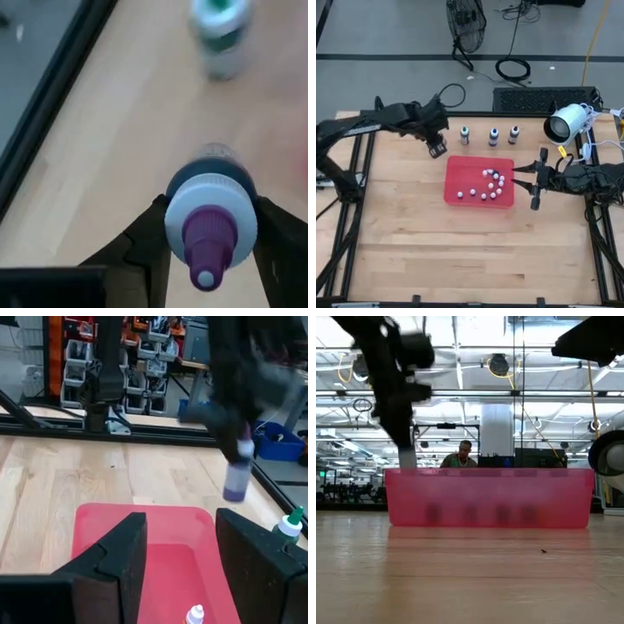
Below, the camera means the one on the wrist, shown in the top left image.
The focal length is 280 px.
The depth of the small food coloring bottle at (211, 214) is 0.078 m.
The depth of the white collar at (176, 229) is 0.083 m.
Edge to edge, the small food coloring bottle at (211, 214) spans 0.037 m.
